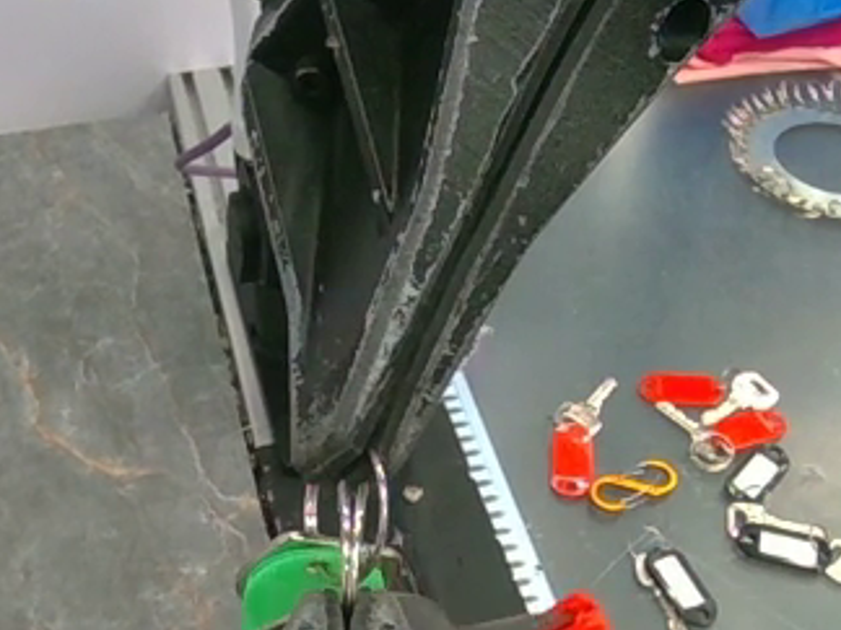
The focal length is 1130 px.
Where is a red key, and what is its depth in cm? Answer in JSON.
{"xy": [686, 390], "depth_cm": 65.1}
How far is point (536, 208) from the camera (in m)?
0.156
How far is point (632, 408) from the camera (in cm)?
64.7
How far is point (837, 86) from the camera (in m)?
0.849
